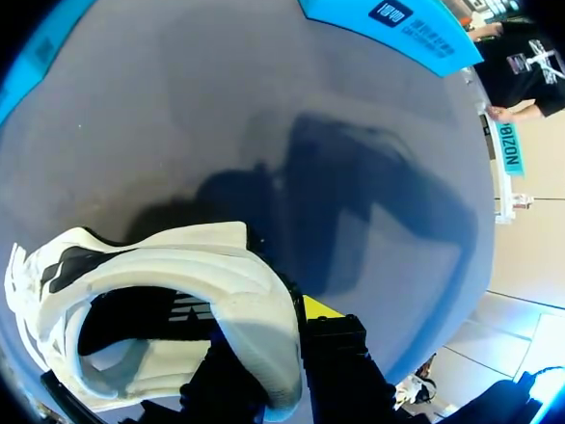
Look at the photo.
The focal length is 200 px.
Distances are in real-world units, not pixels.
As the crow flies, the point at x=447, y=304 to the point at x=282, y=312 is 416 millimeters.
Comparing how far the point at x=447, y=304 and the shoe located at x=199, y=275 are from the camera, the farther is the point at x=447, y=304.
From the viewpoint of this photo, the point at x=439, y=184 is 251 millimeters away.
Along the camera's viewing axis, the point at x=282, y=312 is 75 millimeters out.
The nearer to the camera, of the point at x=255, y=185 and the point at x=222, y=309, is the point at x=222, y=309.
